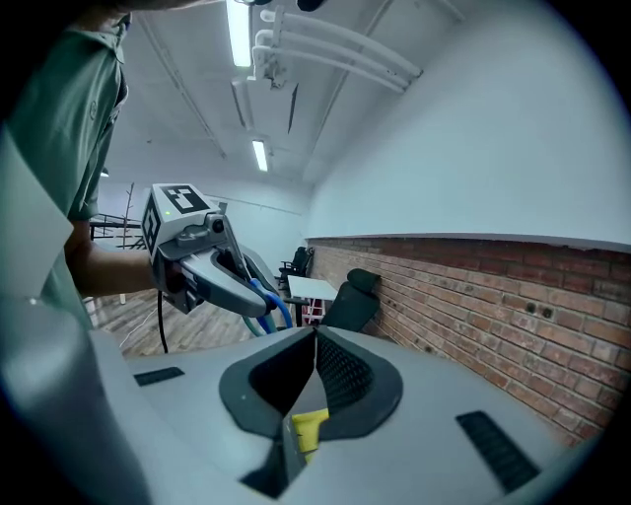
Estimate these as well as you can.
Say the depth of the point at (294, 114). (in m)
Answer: 1.821 m
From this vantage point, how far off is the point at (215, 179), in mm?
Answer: 3657 mm
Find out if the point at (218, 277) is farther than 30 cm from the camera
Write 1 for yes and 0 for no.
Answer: 0
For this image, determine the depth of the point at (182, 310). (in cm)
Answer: 15.5 cm
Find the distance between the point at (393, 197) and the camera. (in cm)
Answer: 88.8 cm
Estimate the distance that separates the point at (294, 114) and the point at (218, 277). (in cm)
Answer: 274.5 cm
